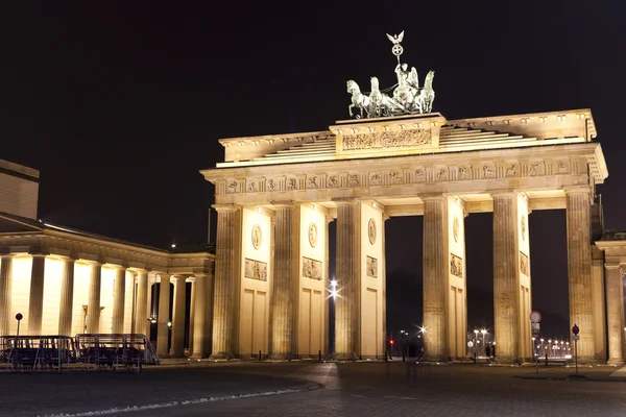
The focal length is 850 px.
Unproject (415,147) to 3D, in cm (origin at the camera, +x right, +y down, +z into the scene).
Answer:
(765, -454, 6362)

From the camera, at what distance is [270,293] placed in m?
73.6

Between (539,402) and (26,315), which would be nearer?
(539,402)

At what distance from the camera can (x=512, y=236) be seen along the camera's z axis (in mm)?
60781

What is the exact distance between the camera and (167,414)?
1836 cm

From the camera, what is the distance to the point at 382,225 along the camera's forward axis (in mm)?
71188

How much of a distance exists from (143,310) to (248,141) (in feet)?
53.4

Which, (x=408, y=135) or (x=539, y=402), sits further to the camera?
(x=408, y=135)

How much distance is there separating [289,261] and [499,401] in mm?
43994

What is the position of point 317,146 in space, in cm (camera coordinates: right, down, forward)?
(37, -487, 6700)

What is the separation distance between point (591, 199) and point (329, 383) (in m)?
37.7

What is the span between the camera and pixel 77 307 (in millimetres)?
68312

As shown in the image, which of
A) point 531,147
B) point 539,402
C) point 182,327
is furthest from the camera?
point 182,327

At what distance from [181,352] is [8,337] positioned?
32645mm

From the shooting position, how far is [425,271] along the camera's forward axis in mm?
62312

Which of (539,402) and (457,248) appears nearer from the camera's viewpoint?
(539,402)

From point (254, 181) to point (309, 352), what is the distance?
1450 centimetres

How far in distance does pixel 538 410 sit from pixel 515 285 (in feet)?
132

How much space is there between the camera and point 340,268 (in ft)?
213

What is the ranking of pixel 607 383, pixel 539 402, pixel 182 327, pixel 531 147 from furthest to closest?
pixel 182 327 → pixel 531 147 → pixel 607 383 → pixel 539 402

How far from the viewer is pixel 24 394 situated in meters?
22.0

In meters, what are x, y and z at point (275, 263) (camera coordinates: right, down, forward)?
(-2.91, 4.30, 67.06)

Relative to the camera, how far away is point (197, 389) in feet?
82.1
